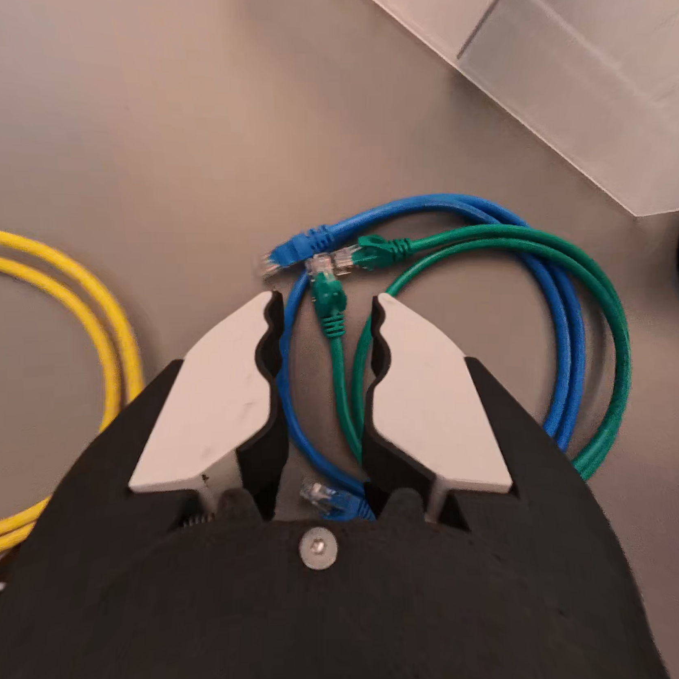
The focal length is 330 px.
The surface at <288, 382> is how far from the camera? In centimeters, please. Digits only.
16.8
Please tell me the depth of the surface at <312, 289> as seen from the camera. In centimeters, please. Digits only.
15.5
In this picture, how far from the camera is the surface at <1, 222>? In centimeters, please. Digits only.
14.0
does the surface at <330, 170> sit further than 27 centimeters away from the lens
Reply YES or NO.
NO
